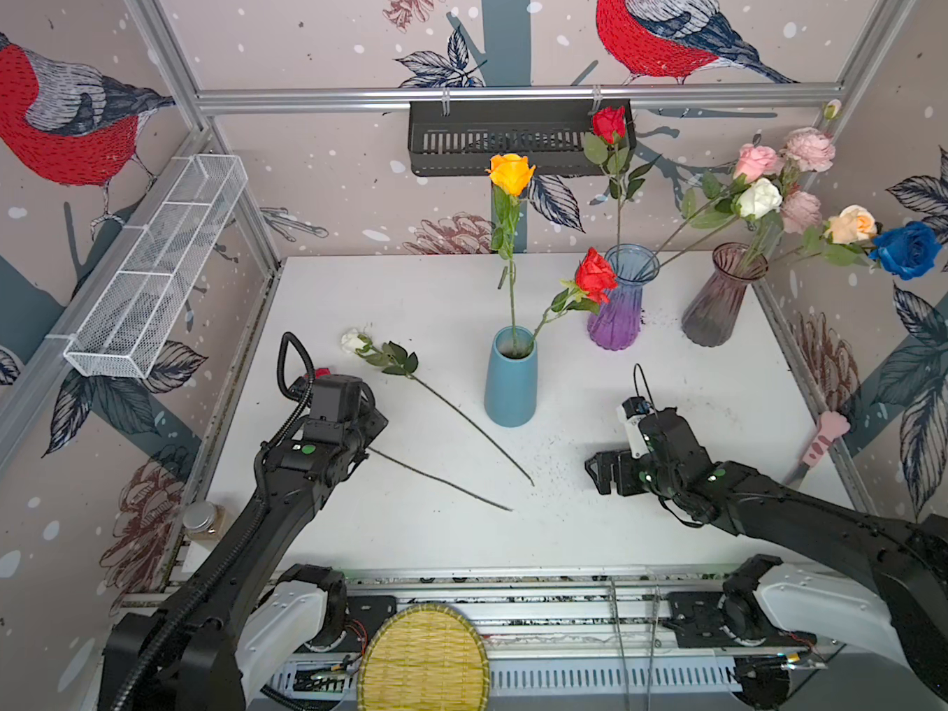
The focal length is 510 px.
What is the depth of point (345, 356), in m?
1.06
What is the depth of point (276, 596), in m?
0.61
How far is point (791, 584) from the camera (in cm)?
60.2
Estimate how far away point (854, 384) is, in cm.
94.3
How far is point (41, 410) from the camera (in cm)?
60.3
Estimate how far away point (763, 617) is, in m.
0.64
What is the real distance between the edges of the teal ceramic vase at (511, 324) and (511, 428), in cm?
22.7
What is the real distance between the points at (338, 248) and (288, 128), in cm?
32.0
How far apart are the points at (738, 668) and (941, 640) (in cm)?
39.1
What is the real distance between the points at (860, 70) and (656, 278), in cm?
52.0
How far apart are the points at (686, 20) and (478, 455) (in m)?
0.86
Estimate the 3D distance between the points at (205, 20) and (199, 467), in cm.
80.5
